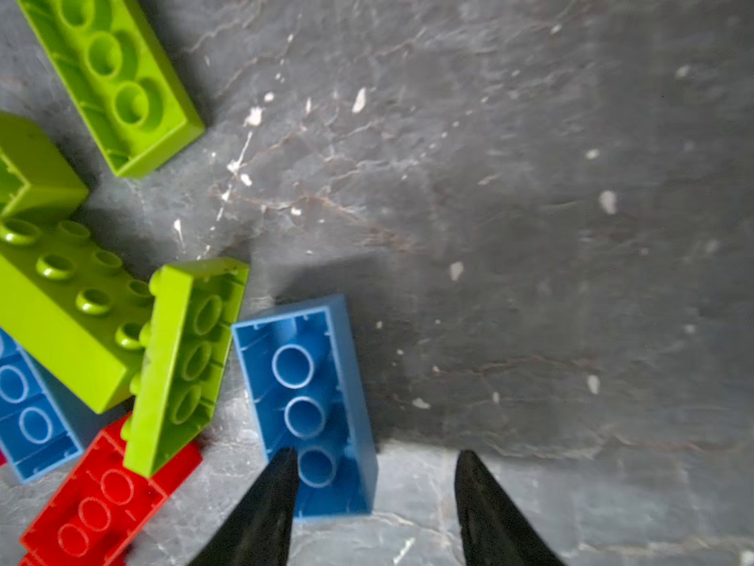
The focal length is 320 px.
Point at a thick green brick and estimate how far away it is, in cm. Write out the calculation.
Position in the image: (96, 36)
Edge pixels: (69, 94), (160, 43)
Size in the image = sqrt((160 - 69)^2 + (94 - 43)^2) = 104 px
Actual size: about 3.4 cm
Distance from the camera = focal length * actual size / size in the image = 320 * 3.4 / 104 = 10.5 cm
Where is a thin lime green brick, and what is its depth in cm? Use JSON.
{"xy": [197, 289], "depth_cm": 9.3}
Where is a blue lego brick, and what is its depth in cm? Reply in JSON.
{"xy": [294, 343], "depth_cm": 9.7}
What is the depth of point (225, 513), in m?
0.14
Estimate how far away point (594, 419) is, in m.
0.11
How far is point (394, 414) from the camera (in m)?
0.12
